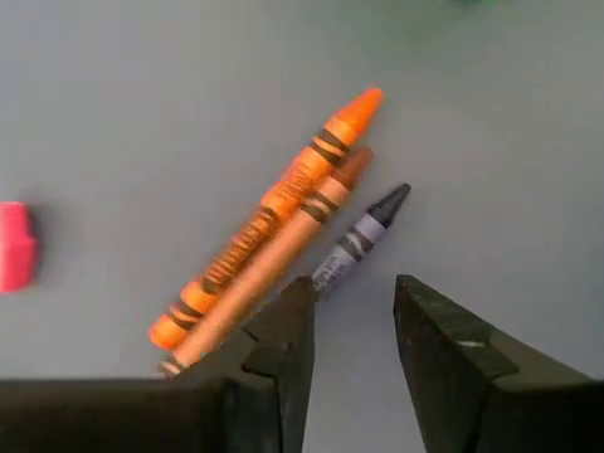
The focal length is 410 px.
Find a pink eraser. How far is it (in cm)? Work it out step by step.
Pixel: (5, 246)
Edge pixels: (6, 201), (6, 292)
Span in the image = 292 − 201 = 91 px
Real span ≈ 2.6 cm
Depth = focal length × real span ÷ span in the image = 410 × 2.6 ÷ 91 = 11.7 cm
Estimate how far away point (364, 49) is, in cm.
11.4
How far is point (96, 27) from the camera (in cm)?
11.5
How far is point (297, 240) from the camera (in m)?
0.11
